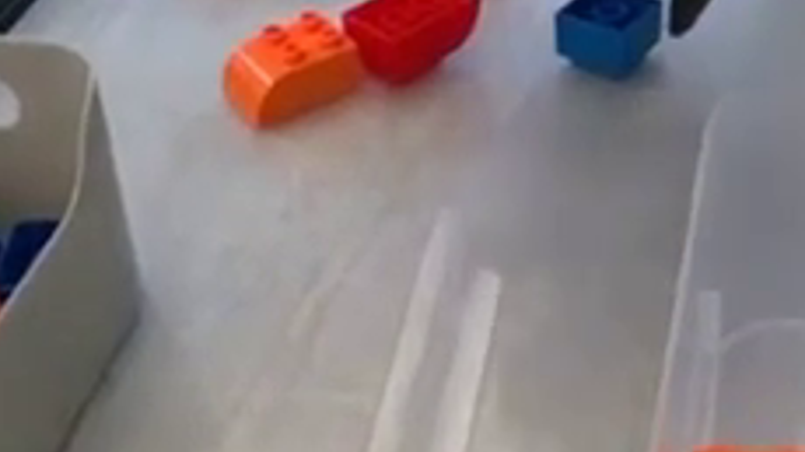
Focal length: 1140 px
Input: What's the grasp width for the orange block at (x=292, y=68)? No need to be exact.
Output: Around 4 centimetres
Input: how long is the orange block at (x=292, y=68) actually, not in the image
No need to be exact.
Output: Around 5 centimetres
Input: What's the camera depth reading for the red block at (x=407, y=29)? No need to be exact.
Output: Around 45 centimetres
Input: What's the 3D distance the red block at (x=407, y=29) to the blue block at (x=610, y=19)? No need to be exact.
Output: Around 8 centimetres
